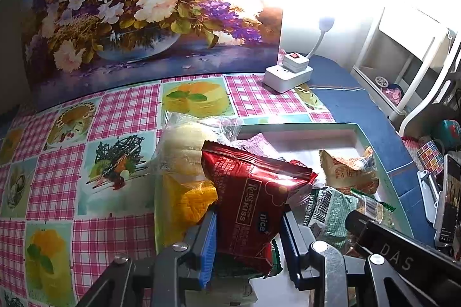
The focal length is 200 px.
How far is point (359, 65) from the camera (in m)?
0.492
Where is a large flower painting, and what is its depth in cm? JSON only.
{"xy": [202, 11], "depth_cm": 27.3}
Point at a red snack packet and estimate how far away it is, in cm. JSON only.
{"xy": [254, 186], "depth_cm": 11.4}
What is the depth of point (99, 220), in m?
0.176
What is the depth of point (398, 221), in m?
0.205
